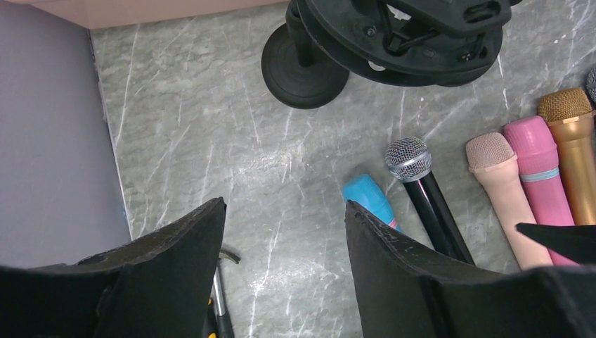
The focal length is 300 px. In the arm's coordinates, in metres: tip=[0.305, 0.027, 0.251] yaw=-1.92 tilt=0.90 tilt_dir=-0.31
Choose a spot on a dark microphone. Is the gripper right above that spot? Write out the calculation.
Dark microphone: at (408, 161)
Spot straight below the gripper: (302, 187)
Error right in the image ≈ 0.117 m
Error up in the image ≈ 0.032 m
Image right, in the arm's axes = (cos(yaw), sin(yaw)) = (cos(-1.92), sin(-1.92)) = (-0.342, -0.940)
Image up, in the arm's axes = (-sin(yaw), cos(yaw)) = (0.940, -0.342)
Move = error right * image right + error up * image up = 0.117 * (-0.342, -0.940) + 0.032 * (0.940, -0.342) = (-0.010, -0.121) m
Target = tip + move = (0.305, 0.027) + (-0.010, -0.121) = (0.295, -0.094) m
Length of the move = sqrt((-0.010)^2 + (-0.121)^2) = 0.121 m
Lined up (within 0.02 m)? 0.121 >= 0.02, so no
